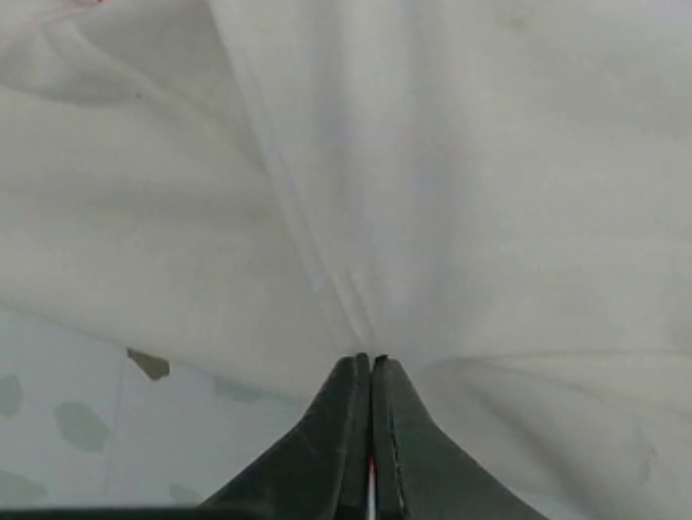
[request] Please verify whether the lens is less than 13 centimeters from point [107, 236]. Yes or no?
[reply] no
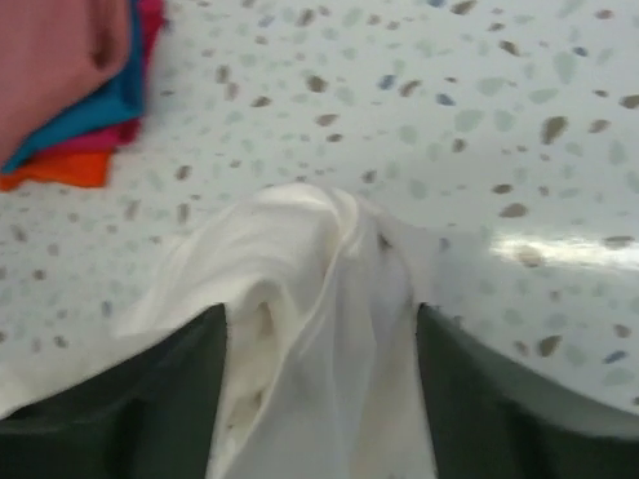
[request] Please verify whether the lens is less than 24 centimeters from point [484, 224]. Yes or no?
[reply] no
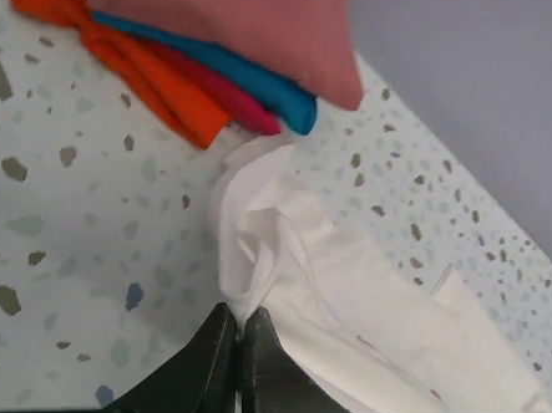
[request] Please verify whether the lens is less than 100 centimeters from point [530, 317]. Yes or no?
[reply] yes
